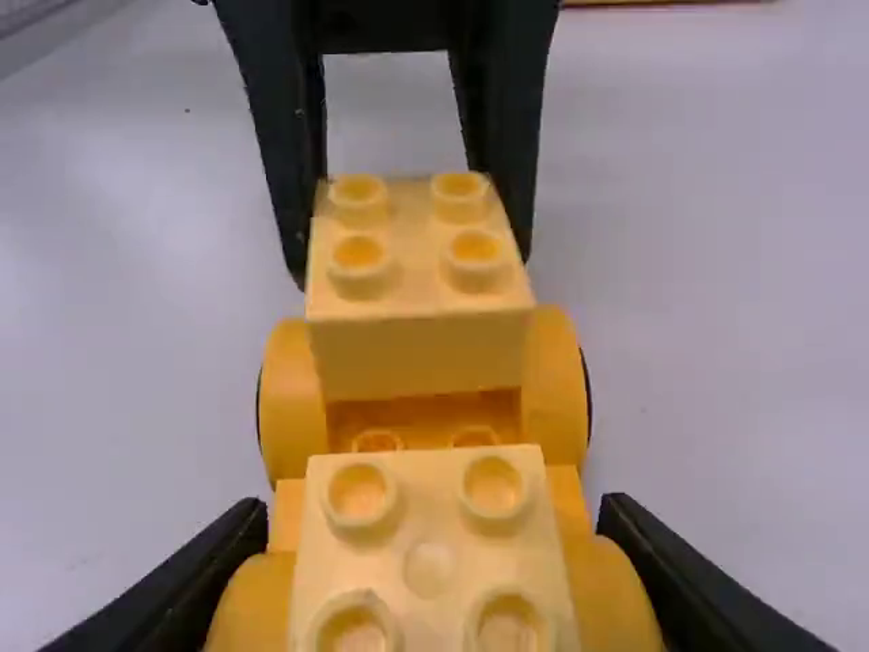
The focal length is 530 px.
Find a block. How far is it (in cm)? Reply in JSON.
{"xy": [429, 549], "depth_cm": 6.4}
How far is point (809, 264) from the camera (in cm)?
15.3
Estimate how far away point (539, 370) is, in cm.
9.4
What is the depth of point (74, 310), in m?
0.161
